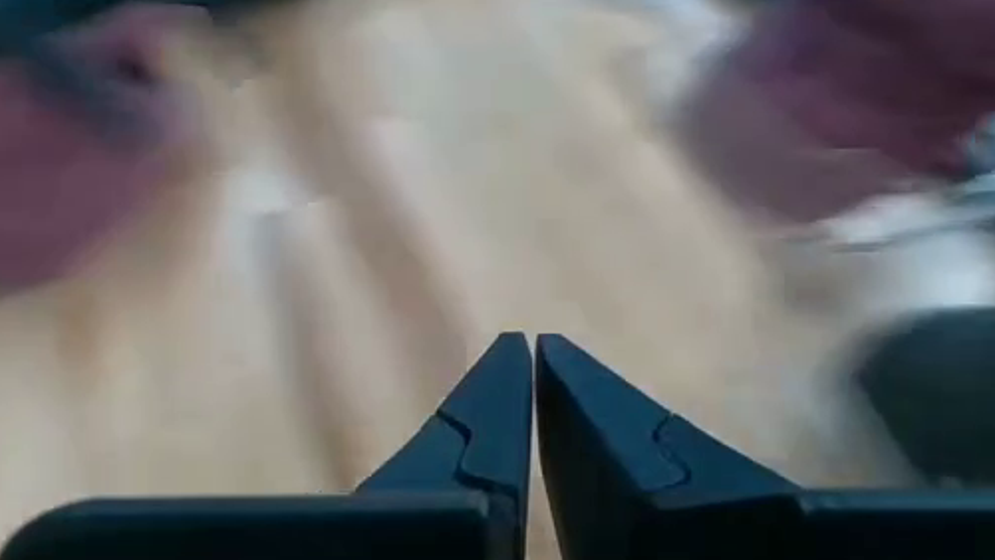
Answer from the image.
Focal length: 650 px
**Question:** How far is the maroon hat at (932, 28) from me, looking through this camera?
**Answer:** Around 11.4 in.

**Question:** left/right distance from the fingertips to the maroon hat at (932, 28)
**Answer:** 7.7 in to the right.

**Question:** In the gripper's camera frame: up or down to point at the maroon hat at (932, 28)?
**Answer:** Up.

